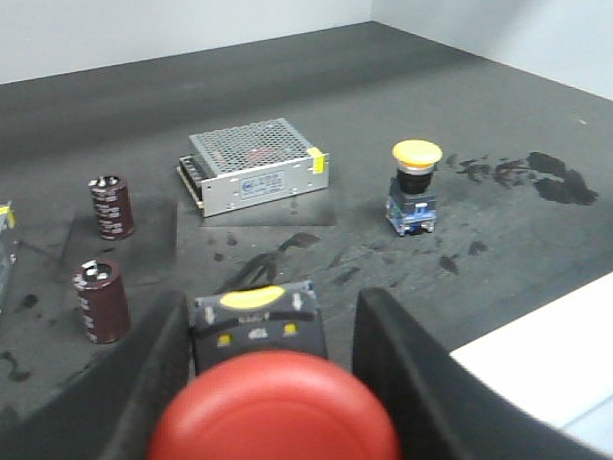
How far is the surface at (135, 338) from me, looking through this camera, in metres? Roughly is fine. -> About 0.10 metres.
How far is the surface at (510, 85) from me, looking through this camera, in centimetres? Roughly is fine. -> Estimated at 81 centimetres.
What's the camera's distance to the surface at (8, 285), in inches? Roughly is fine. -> The depth is 17 inches.
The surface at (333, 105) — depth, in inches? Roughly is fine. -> The surface at (333, 105) sits about 29 inches away.
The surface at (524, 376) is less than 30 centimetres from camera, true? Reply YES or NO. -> NO
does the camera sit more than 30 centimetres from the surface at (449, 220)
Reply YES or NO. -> YES
